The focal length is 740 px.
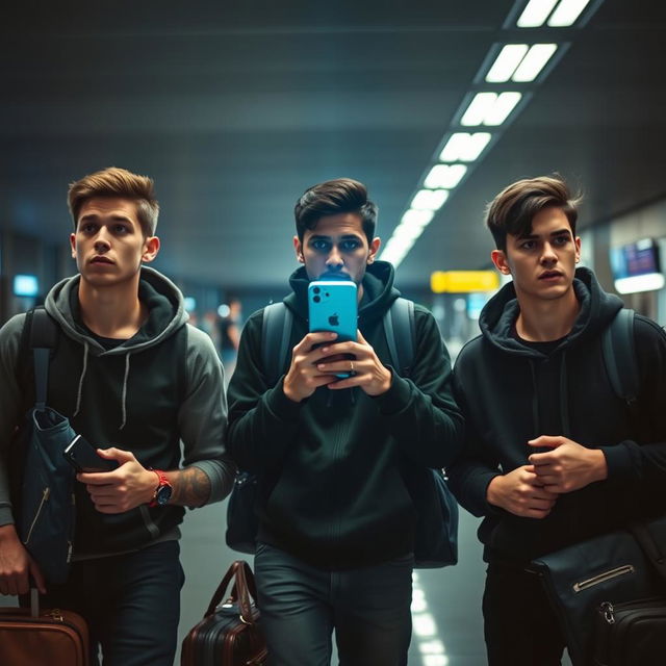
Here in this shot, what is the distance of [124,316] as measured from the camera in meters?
2.55

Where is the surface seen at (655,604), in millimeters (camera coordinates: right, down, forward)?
(898, 756, 2066)

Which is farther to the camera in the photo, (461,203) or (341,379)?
(461,203)

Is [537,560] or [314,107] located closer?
[537,560]

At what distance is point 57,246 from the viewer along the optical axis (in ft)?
64.7

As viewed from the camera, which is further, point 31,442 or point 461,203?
point 461,203

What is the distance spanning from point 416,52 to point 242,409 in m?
4.21

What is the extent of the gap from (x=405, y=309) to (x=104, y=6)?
363 cm

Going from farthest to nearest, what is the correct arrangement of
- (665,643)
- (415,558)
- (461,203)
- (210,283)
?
(210,283), (461,203), (415,558), (665,643)

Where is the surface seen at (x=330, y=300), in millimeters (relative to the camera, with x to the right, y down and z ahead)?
(-8, -95, 2146)

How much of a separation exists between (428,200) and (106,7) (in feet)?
27.6

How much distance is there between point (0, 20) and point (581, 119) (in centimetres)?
562

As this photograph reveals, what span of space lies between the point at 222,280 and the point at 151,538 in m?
29.9

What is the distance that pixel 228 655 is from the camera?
236 cm

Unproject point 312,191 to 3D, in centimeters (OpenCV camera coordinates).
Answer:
(-7, -47, 248)

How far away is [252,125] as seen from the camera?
25.7 feet

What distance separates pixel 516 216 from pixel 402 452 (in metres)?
0.85

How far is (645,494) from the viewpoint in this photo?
2229 millimetres

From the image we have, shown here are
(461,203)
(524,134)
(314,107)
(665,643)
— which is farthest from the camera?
(461,203)

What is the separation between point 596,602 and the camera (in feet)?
6.86

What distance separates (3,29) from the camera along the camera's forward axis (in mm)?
5207

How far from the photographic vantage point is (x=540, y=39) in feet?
18.4

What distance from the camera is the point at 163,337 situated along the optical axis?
2465 millimetres
